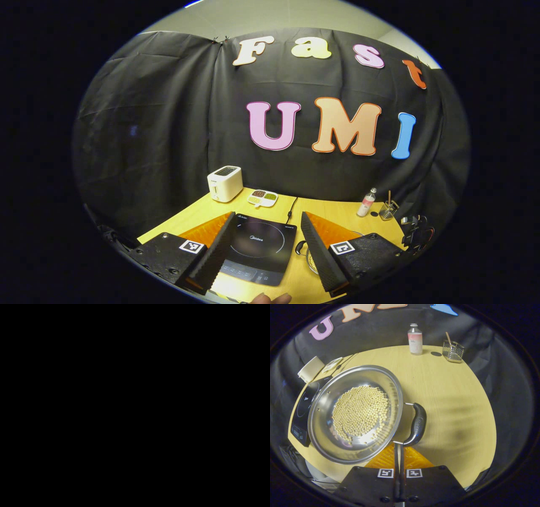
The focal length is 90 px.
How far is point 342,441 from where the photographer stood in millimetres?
179

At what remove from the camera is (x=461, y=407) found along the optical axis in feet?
0.731

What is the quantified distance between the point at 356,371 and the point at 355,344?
441 millimetres

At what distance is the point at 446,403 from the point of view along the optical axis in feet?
0.766

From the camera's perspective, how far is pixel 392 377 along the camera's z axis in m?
0.181

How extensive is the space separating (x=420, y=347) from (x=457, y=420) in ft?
1.224

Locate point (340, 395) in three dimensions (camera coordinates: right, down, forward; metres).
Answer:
(-0.213, -0.039, 0.243)

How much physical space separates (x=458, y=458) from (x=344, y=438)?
299 millimetres

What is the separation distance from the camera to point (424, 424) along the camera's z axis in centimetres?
13.7

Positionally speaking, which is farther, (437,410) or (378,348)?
(378,348)

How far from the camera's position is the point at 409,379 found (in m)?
0.289

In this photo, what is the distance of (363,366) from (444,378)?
26.6 cm

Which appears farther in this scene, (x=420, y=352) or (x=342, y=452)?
(x=420, y=352)

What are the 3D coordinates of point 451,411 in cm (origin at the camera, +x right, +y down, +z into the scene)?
(12.6, 1.8, 22.0)

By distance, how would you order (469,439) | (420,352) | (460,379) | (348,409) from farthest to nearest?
(420,352) > (460,379) > (348,409) > (469,439)

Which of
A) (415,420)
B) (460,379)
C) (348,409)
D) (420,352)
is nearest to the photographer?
(415,420)

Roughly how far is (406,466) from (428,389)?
0.234 metres

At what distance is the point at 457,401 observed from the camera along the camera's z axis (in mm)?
234

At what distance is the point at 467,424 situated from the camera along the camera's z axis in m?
0.196

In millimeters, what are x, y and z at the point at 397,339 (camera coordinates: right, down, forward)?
(-38, -463, 412)

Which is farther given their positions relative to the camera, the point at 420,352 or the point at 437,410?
the point at 420,352

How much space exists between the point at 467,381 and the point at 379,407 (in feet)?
1.072

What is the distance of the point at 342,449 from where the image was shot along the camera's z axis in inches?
6.26
